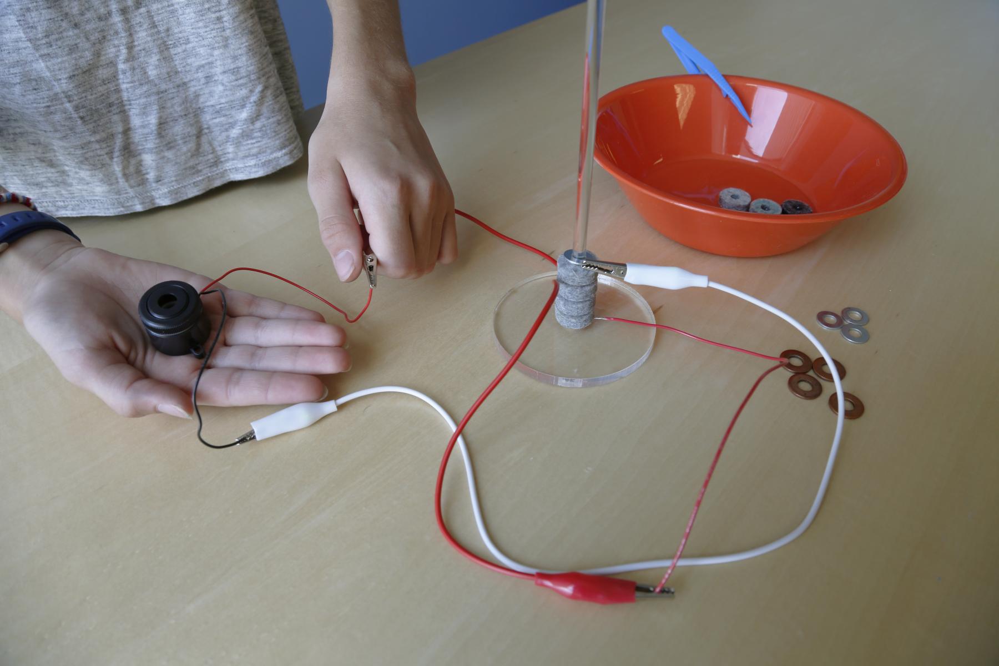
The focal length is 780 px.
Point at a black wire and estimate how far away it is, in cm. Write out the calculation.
Pixel: (203, 372)
Edges: (203, 443), (217, 289)
Span in the image = √((217 - 203)² + (443 - 289)²) = 155 px
Real span ≈ 7.5 cm
Depth = focal length × real span / span in the image = 780 × 7.5 / 155 = 37.7 cm
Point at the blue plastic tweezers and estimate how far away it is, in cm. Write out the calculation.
Pixel: (701, 67)
Edges: (662, 26), (751, 124)
Span in the image = √((751 - 662)² + (124 - 26)²) = 132 px
Real span ≈ 8.7 cm
Depth = focal length × real span / span in the image = 780 × 8.7 / 132 = 51.4 cm
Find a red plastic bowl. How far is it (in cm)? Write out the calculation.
Pixel: (732, 153)
Edges: (598, 144), (903, 177)
Span in the image = √((903 - 598)² + (177 - 144)²) = 307 px
Real span ≈ 19.8 cm
Depth = focal length × real span / span in the image = 780 × 19.8 / 307 = 50.3 cm
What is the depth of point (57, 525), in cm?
35.0
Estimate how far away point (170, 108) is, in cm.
51.1
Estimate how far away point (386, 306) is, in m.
0.451
